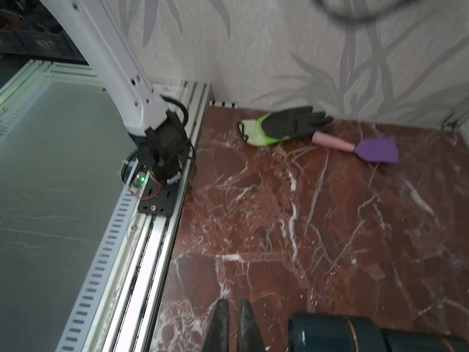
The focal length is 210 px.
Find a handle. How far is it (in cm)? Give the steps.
Pixel: (322, 139)
Opposite edges: (312, 135), (353, 149)
Size in pixels = sqrt((353 - 312)**2 + (149 - 135)**2) = 43 px
Real size ~ 10.6 cm
Distance from the camera = focal length * real size / size in pixels = 210 * 10.6 / 43 = 51.8 cm
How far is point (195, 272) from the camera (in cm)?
37.8
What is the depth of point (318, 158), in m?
0.513
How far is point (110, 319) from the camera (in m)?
0.338
